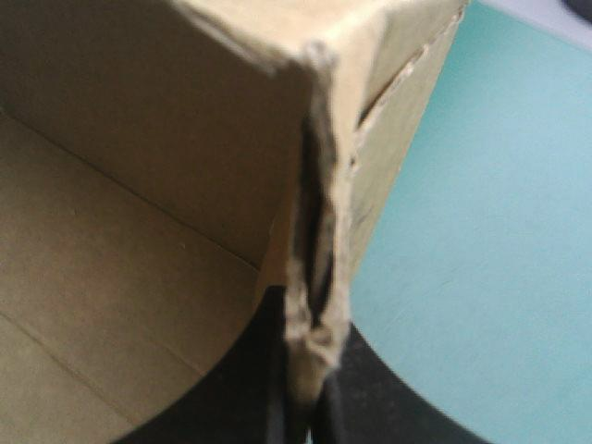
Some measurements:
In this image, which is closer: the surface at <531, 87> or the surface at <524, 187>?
surface at <524, 187>
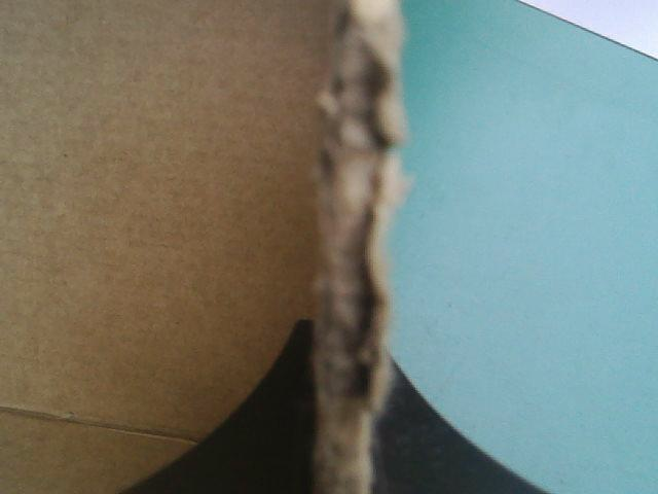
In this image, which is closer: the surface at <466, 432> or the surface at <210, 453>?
surface at <210, 453>
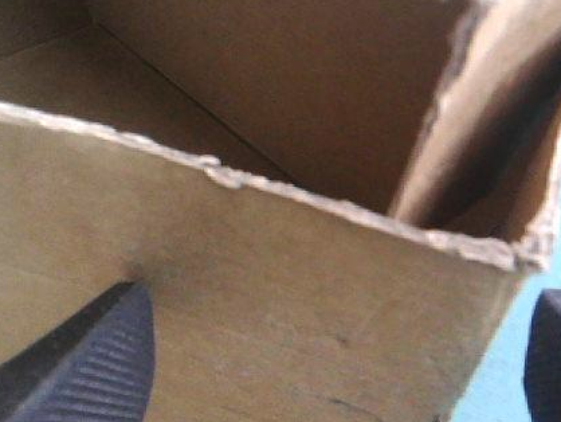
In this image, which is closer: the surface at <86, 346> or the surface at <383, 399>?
surface at <86, 346>
